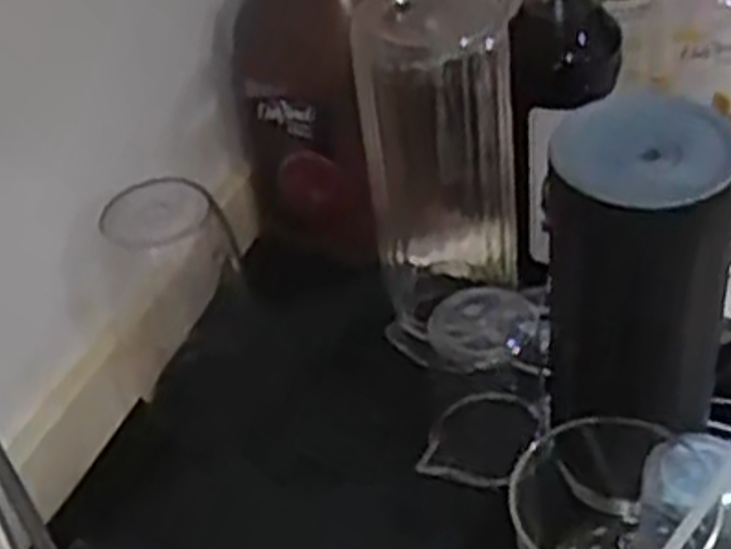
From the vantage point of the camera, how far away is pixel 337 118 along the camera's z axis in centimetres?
72.1

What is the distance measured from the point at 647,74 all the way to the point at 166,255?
1.235ft

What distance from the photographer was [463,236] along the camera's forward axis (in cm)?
72.0

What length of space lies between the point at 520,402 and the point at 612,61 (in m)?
0.213

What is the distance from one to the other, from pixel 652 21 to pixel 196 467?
0.414 meters

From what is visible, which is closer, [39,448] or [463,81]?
[463,81]

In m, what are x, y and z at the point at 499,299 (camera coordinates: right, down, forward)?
(0.078, 0.014, 0.656)

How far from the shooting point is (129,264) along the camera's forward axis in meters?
0.634

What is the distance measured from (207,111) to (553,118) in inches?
9.37

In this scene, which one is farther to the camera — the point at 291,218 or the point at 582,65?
the point at 291,218

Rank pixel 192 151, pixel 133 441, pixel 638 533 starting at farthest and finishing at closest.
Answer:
pixel 192 151, pixel 133 441, pixel 638 533

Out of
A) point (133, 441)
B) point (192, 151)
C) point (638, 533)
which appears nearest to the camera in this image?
point (638, 533)

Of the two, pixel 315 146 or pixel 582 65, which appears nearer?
pixel 582 65

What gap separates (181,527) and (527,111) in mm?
319

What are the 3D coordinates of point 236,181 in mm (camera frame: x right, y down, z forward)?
(-90, -65, 788)

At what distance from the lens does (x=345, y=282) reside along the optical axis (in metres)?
0.802

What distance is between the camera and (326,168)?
2.413 feet

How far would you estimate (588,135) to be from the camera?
53.9 centimetres

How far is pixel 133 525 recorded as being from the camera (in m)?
0.641

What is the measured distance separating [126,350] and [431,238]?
203 mm

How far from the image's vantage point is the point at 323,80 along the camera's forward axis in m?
0.704

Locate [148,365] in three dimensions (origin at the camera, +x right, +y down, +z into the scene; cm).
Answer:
(-13.2, 5.5, 68.5)

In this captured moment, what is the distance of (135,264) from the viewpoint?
63.2cm
